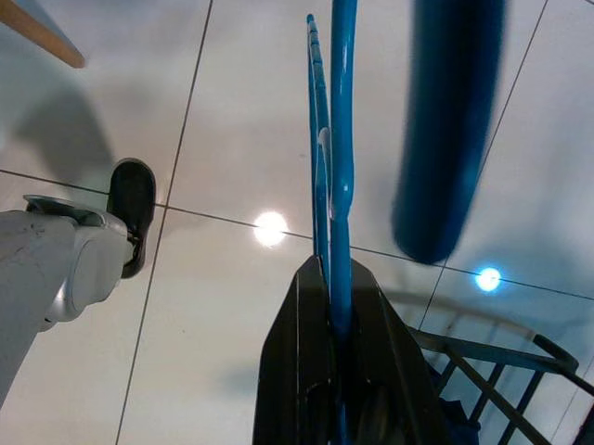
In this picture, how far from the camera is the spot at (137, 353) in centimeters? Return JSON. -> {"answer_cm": 68.5}
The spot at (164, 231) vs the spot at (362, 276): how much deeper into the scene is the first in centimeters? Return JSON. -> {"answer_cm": 56.2}
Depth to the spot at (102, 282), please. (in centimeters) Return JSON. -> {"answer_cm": 38.8}
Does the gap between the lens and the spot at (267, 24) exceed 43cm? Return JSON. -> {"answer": true}
